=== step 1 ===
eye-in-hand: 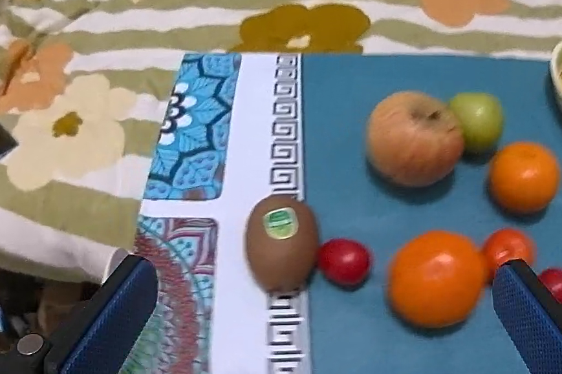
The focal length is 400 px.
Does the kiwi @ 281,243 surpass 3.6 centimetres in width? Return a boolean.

True

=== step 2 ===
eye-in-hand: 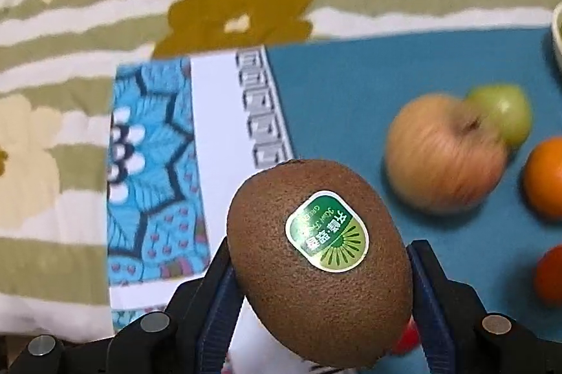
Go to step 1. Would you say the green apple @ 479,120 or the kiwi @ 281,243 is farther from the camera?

The green apple

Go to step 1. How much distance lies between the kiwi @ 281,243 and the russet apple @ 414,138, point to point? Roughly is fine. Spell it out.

Eleven centimetres

